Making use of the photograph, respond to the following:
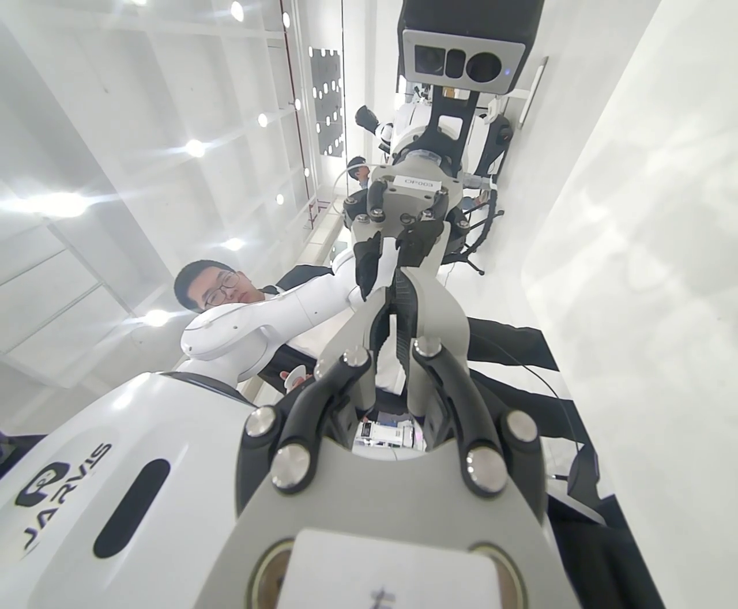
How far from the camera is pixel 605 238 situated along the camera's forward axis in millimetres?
325

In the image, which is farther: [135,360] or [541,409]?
[135,360]

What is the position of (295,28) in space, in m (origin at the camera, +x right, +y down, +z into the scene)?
(-1.827, -4.889, 4.900)

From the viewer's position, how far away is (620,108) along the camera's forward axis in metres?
0.337

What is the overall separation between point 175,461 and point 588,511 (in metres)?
0.759

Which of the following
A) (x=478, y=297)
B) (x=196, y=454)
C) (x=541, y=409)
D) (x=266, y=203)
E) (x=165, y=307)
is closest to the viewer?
(x=196, y=454)

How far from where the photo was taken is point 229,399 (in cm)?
35.3

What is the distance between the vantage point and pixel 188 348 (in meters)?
0.415

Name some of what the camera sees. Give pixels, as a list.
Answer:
- person (213, 289)

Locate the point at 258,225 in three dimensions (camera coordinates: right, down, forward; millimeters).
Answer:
(-2697, -1212, 5198)

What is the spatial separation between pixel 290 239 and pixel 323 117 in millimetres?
2681

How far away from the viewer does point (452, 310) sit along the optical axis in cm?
10.3

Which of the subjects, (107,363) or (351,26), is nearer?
(107,363)

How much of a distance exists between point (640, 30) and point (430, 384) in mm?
1968

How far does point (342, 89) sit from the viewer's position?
520.3 centimetres

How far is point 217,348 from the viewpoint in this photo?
1.373ft

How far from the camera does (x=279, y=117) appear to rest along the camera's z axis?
17.118 feet

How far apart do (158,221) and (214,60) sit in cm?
276.1
